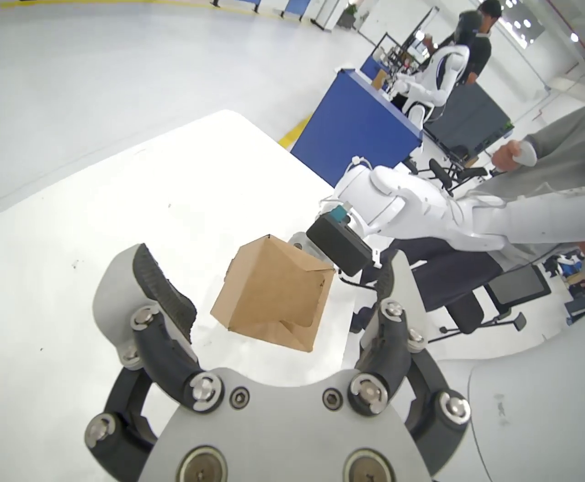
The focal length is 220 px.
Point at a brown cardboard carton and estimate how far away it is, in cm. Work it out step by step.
Pixel: (269, 292)
Opposite edges: (258, 339), (287, 243)
Apparent size = sqrt((287 - 258)**2 + (339 - 243)**2) = 100 px
True size ~ 8.4 cm
Depth = focal length * true size / apparent size = 220 * 8.4 / 100 = 18.5 cm
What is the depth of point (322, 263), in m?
0.211
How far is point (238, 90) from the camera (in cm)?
210.2
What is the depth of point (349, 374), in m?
0.063
